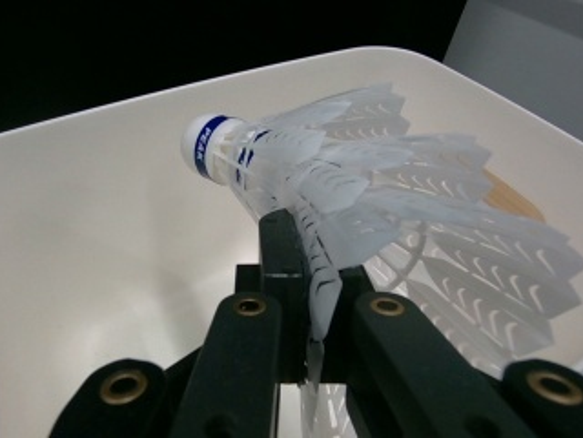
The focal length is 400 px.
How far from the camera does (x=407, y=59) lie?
0.766 feet

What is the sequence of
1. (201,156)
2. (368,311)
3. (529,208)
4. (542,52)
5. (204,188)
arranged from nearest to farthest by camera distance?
(368,311) → (201,156) → (529,208) → (204,188) → (542,52)

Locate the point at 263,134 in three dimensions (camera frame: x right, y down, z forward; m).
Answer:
(-0.009, -0.028, 0.129)

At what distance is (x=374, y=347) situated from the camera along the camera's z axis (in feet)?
0.211

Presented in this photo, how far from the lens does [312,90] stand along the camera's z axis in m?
0.231

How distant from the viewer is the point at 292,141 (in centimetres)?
12.7

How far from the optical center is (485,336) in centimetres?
12.5

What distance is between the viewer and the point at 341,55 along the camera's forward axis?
222mm

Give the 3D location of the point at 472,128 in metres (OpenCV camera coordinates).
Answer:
(0.097, -0.049, 0.220)

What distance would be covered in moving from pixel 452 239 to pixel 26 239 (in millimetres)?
192

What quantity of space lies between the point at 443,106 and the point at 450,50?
1.416 metres

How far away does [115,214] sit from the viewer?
0.217 metres

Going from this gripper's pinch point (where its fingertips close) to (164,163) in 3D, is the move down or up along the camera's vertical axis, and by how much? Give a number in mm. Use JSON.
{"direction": "up", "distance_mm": 37}

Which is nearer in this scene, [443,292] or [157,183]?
[443,292]

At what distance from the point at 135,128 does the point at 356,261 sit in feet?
0.486

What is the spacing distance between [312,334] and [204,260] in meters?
0.205

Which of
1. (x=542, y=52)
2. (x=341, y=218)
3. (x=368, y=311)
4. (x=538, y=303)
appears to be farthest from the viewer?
(x=542, y=52)

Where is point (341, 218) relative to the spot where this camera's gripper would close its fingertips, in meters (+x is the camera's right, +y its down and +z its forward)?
(0.012, -0.007, -0.016)

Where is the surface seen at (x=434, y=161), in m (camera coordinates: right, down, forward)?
(0.053, -0.021, 0.151)

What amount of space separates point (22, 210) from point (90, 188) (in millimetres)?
32

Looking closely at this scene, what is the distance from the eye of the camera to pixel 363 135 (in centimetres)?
16.7

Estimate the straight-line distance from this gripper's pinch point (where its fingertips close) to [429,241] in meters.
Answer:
0.045

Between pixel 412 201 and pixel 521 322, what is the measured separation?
0.047 meters

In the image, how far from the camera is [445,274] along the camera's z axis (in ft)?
0.415

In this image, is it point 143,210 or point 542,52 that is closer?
point 143,210

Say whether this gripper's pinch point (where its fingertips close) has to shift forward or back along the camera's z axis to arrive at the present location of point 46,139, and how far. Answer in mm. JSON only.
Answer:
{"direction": "forward", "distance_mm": 56}

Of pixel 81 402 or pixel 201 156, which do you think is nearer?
pixel 81 402
